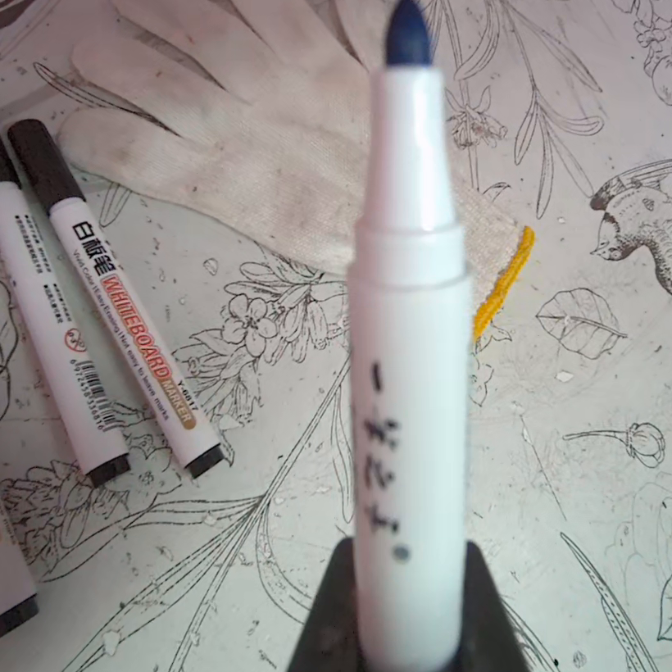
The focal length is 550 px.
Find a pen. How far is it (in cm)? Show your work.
Position in the image: (395, 288)
Edge pixels: (350, 380), (466, 378)
Span in the image = √((466 − 350)² + (380 − 378)²) = 116 px
True span ≈ 1.2 cm
Depth = focal length × true span / span in the image = 550 × 1.2 / 116 = 5.7 cm
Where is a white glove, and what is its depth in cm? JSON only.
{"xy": [247, 149], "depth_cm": 23.9}
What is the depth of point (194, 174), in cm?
22.9
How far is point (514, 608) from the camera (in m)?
0.216
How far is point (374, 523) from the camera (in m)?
0.061
